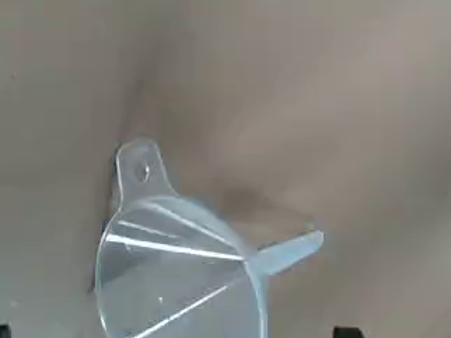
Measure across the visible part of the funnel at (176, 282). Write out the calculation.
Physical size ~ 7.9 cm
Edges: (100, 244), (267, 328)
Size in the image = sqrt((267 - 100)**2 + (328 - 244)**2) = 187 px
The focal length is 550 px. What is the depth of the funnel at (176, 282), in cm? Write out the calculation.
Distance = focal length * physical size / size in the image = 550 * 7.9 / 187 = 23.2 cm
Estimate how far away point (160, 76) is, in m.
0.222
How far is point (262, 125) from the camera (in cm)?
26.1
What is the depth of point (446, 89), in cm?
33.2
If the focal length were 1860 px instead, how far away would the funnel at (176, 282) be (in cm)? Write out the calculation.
Distance = focal length * physical size / size in the image = 1860 * 7.9 / 187 = 78.6 cm
